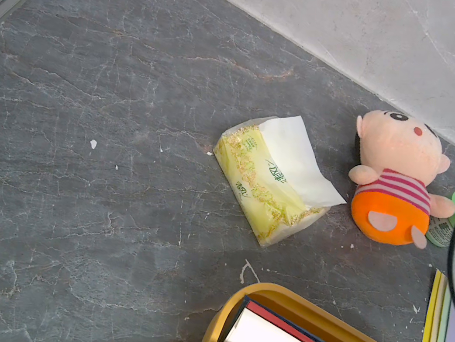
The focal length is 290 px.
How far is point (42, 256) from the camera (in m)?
0.26
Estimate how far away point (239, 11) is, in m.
0.48
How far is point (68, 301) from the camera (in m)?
0.25
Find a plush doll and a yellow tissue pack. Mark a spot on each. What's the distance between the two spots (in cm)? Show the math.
Plush doll: at (401, 153), depth ≈ 36.4 cm
Yellow tissue pack: at (261, 153), depth ≈ 32.7 cm
Gap across the image ≈ 17.9 cm
Depth gap = 36.4 - 32.7 = 3.7 cm
Distance = √(gap across the image² + depth gap²) = √(17.9² + 3.7²) = 18.3 cm
